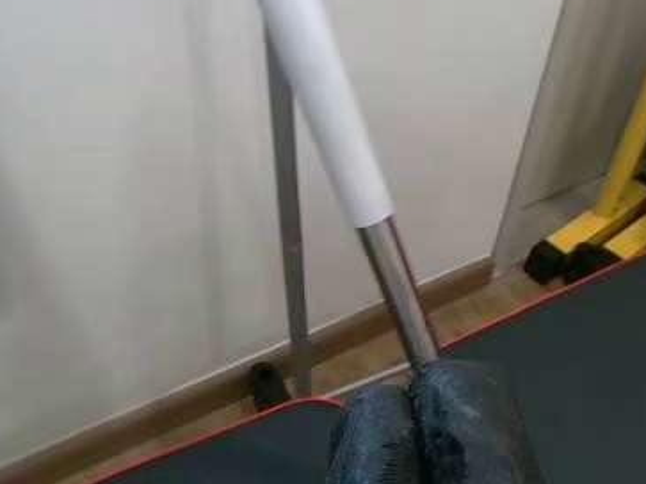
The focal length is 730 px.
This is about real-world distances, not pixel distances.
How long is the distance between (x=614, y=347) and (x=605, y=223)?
0.769 metres

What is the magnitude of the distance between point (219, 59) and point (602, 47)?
0.713 m

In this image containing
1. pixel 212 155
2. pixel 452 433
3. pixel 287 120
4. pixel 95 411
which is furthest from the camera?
pixel 95 411

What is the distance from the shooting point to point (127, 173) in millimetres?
697

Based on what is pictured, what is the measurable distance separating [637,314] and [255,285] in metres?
0.491

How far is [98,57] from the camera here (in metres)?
0.613

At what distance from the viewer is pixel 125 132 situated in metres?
0.668

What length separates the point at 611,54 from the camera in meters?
1.155

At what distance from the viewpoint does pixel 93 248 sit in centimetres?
72.9

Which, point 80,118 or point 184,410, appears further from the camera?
point 184,410

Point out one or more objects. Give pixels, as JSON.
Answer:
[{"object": "white grip", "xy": [317, 80]}]

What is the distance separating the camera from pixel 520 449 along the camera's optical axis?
75mm

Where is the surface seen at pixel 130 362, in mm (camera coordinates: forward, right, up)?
(868, -226, -143)

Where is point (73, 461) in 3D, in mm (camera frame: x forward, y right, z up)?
(921, -312, -277)

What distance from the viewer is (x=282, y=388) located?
98.6 cm

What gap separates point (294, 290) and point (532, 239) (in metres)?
0.675

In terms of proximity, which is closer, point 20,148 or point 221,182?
point 20,148

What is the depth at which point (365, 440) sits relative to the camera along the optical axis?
0.260ft
